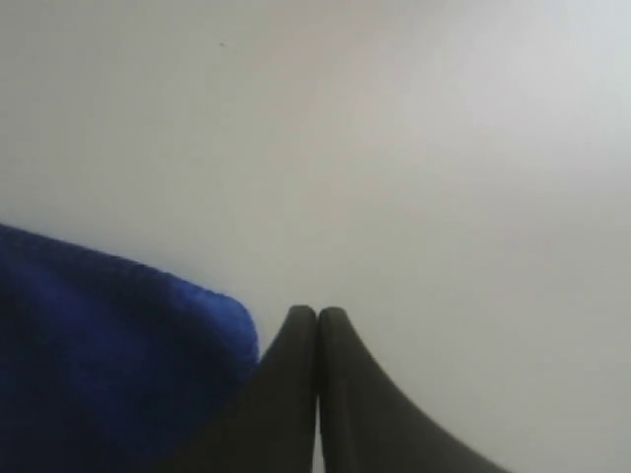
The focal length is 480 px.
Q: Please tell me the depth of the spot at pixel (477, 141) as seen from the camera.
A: 19.3 cm
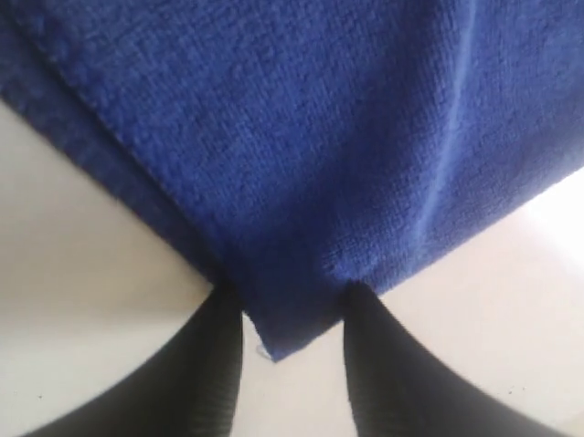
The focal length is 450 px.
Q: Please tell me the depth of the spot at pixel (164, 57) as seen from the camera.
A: 8.2 cm
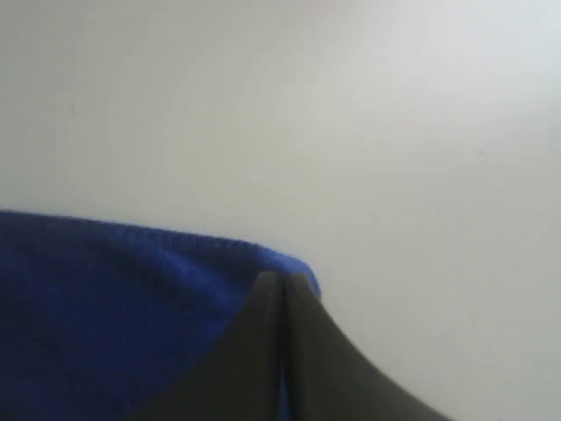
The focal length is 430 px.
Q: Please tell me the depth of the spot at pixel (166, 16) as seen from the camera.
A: 18.2 cm
